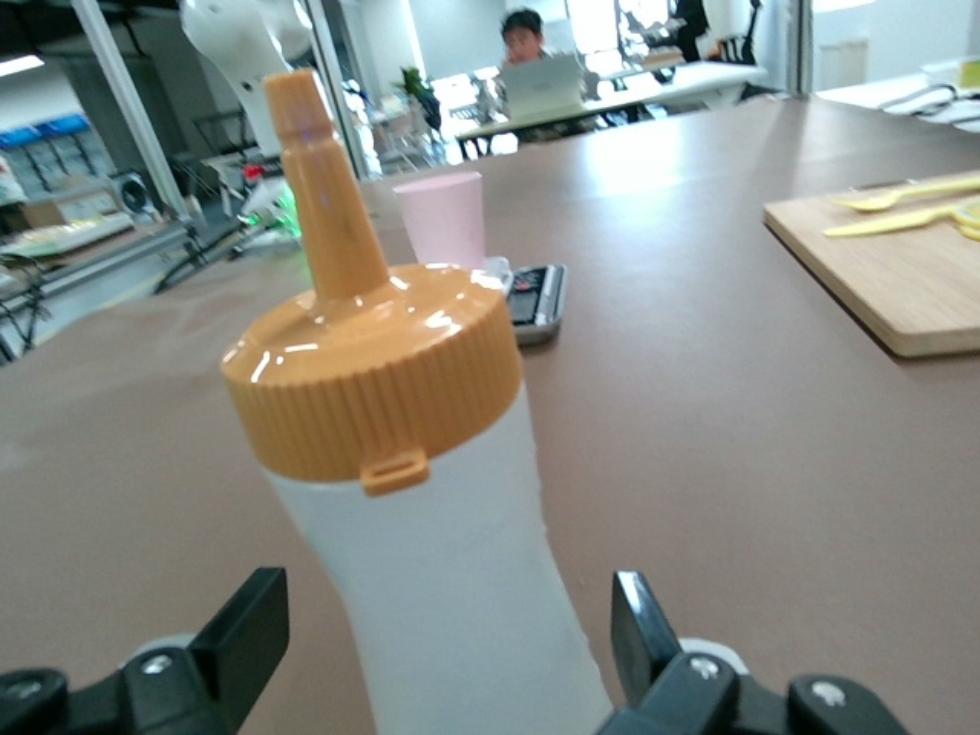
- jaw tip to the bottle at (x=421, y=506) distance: 82 millimetres
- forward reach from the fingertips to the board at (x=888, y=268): 268 millimetres
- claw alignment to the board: right 297 millimetres, then up 102 millimetres
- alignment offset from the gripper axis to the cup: left 29 millimetres, then up 146 millimetres
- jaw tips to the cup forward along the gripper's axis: 351 millimetres
